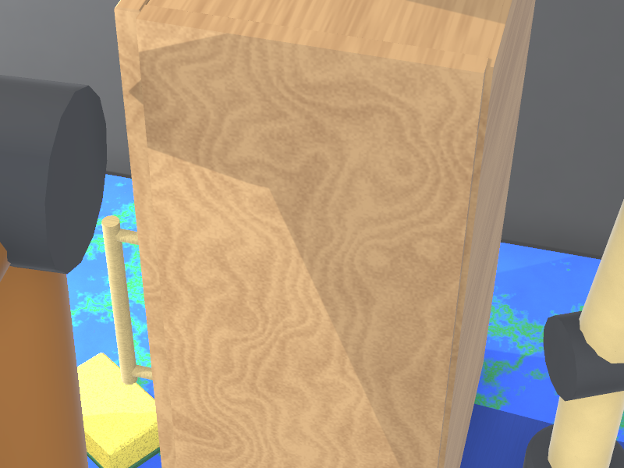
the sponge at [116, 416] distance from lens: 1058 millimetres
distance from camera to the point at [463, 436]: 1034 millimetres
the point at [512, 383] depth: 1139 millimetres
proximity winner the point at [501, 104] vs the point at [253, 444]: The point at [501, 104]
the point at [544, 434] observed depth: 1050 millimetres
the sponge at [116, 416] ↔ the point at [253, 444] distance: 236 millimetres
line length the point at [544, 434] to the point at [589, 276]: 237 millimetres
